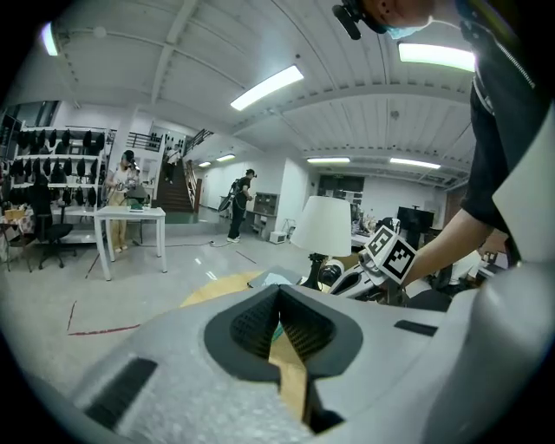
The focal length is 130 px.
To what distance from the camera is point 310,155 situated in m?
3.84

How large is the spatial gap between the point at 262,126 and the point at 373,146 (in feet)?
9.47

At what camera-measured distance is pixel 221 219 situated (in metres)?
3.94

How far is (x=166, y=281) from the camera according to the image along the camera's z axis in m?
1.21

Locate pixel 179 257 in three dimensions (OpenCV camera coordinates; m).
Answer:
(-1.602, 0.608, 1.821)

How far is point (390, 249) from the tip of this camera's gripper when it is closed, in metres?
0.18

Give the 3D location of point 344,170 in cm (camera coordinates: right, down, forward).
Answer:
(238.4, -177.3, 418.5)

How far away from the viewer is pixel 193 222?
3.08 meters

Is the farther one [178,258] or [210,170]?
[210,170]

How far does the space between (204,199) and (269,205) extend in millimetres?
4224

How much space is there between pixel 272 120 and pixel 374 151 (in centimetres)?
266.7

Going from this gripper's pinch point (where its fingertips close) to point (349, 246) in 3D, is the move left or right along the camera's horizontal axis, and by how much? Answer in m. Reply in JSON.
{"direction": "right", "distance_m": 0.225}

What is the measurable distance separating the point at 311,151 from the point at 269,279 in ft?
13.93

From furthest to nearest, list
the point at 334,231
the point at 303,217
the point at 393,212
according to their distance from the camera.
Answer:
1. the point at 393,212
2. the point at 303,217
3. the point at 334,231

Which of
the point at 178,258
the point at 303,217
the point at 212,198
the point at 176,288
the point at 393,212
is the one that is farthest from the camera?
the point at 212,198

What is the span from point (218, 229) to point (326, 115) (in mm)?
3755

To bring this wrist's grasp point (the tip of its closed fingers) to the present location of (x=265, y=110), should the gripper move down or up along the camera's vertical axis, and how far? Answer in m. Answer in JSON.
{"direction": "up", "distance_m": 2.169}

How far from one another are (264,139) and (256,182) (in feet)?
4.53

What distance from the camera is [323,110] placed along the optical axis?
1943 mm

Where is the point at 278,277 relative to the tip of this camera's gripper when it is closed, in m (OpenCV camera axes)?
(-0.002, 0.195, 0.425)

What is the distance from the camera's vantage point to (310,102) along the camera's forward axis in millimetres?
1666

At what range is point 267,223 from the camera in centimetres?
353.2

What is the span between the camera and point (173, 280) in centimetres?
126.7

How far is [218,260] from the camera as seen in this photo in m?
2.05

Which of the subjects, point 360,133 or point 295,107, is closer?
point 295,107

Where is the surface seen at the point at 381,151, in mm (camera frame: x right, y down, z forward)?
(2685, -1776, 2602)

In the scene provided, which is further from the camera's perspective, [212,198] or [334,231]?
[212,198]
